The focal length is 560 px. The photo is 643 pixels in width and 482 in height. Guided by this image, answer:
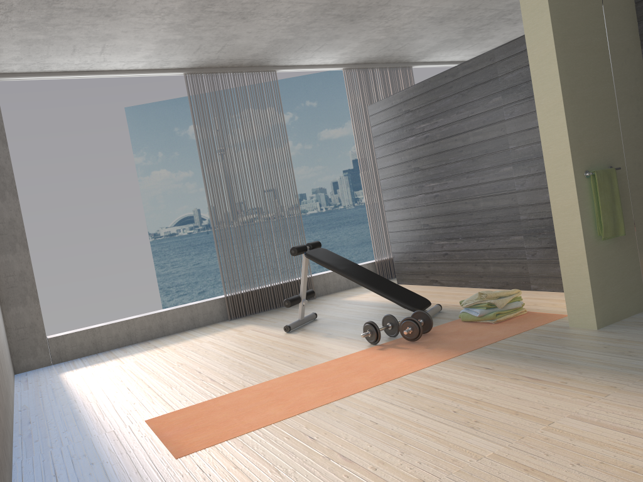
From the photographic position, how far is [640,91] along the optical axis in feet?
9.76

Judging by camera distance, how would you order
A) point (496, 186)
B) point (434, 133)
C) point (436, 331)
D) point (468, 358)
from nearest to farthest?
point (468, 358)
point (436, 331)
point (496, 186)
point (434, 133)

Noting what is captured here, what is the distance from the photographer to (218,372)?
3.98 metres

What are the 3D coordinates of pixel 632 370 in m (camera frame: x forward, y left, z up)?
(2.67, -1.49, -0.62)

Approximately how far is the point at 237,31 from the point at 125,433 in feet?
11.9

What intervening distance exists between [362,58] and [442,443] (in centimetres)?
545

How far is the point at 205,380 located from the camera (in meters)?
3.84

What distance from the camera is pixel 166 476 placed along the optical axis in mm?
2382

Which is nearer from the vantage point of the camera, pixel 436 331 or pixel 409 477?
pixel 409 477

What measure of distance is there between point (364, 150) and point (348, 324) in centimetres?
293

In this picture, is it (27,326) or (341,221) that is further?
(341,221)

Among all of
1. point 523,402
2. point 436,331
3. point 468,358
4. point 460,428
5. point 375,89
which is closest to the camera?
point 460,428

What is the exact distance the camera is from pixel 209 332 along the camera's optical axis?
5.64 meters

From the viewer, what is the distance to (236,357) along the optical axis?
4.35m

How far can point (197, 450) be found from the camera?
2.61 meters

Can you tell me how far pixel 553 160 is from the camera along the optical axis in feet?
11.4

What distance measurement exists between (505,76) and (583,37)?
130 centimetres

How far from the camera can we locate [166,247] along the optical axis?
118 feet

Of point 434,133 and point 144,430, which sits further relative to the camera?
point 434,133

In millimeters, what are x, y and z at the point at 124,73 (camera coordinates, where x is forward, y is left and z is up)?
(5657, 2000, 1706)

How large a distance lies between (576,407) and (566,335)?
1.14m

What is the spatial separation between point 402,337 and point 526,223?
1666mm

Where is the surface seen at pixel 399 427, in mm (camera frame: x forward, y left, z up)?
(2477, -348, -828)
